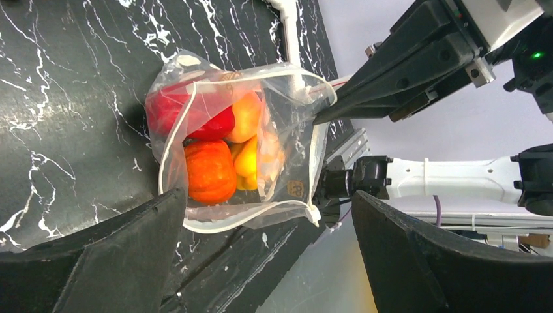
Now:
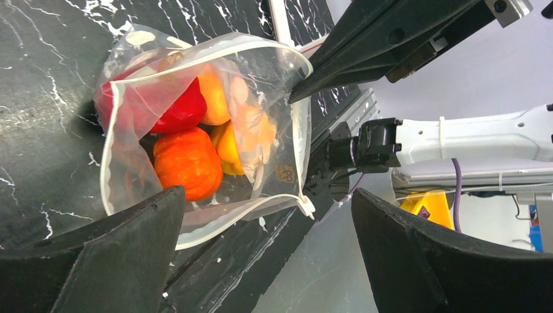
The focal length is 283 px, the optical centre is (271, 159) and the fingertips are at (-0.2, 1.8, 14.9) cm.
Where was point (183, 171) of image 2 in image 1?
[208, 173]
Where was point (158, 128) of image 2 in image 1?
[197, 133]
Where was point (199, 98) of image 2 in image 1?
[231, 115]
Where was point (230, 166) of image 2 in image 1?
[242, 181]
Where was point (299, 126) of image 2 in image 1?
[316, 146]
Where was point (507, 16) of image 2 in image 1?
[479, 80]
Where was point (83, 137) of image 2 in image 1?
[131, 145]
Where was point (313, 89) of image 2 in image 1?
[333, 116]
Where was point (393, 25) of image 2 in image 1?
[401, 75]
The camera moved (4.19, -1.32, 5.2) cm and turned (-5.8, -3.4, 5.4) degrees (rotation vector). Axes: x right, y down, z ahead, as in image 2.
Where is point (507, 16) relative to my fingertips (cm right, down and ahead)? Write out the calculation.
In image 1: (479, 80)
Lens distortion: small
Without the rotation = (479, 80) rotated by (5.8, 3.4, -5.4) degrees = (504, 21)
Parallax in y = 21 - 16 = 5 px, too small to triangulate
Depth ~ 13.5 cm
Right of the camera ~ 11.5 cm
Down from the camera ~ -6.9 cm
Offset = (right, down, depth) - fingertips = (11.5, -6.9, 13.5) - (-0.2, 1.8, 14.9) = (11.7, -8.7, -1.4) cm
Between the fingers? no
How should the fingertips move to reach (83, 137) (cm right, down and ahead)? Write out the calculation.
In image 1: (131, 145)
Lens distortion: small
Without the rotation = (131, 145) rotated by (5.8, 3.4, -5.4) degrees = (148, 129)
Parallax in x = 148 - 83 = 65 px
Pixels from centre = 148 - 271 = -123 px
Depth = (focal length * move right - pixels from centre * move ahead) / parallax = (283 * 4.19 - (-123) * 5.2) / 65 = (1185.77 - (-639.6)) / 65 = 1825.37 / 65 = 28.1 cm
Right of the camera ~ -18.9 cm
Down from the camera ~ -2.2 cm
Offset = (right, down, depth) - fingertips = (-18.9, -2.2, 28.1) - (-0.2, 1.8, 14.9) = (-18.7, -4.0, 13.2) cm
Between the fingers? no
